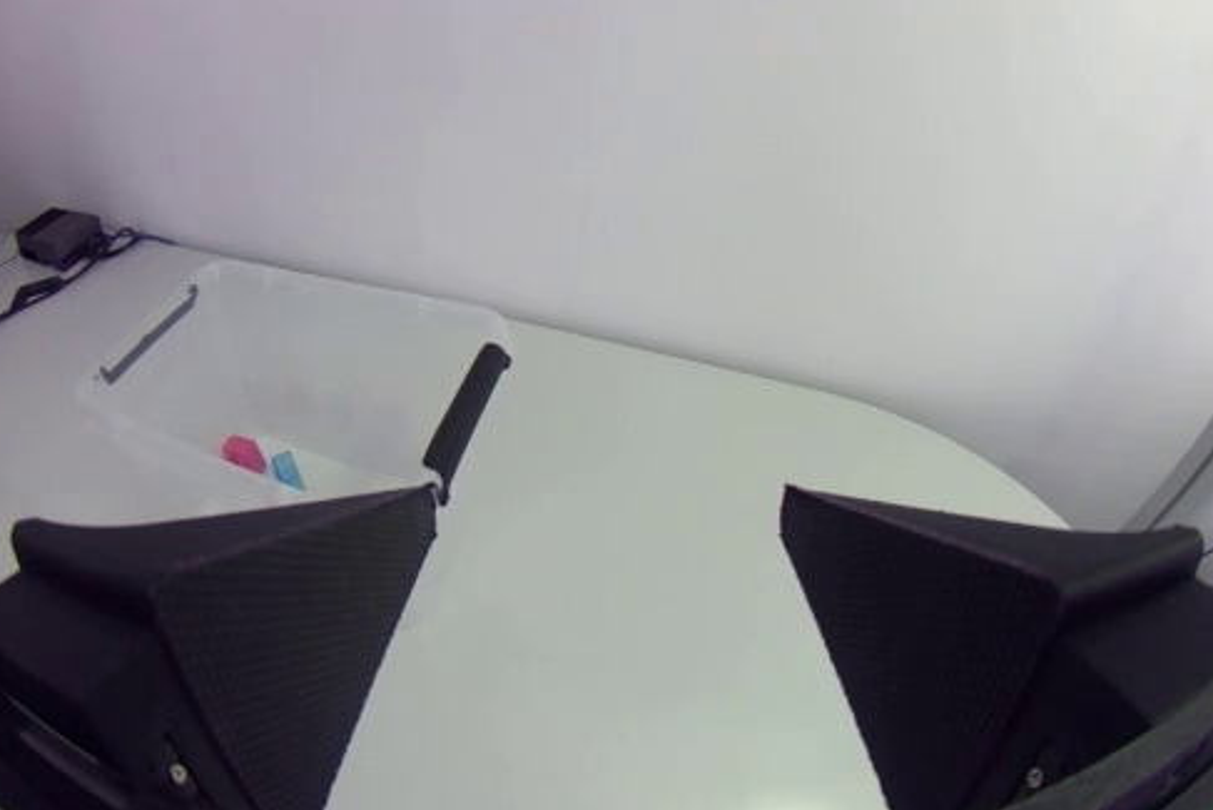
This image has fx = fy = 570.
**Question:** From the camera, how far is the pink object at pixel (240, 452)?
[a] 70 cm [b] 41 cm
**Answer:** b

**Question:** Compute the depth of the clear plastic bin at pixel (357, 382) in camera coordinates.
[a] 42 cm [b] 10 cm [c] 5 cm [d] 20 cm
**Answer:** a

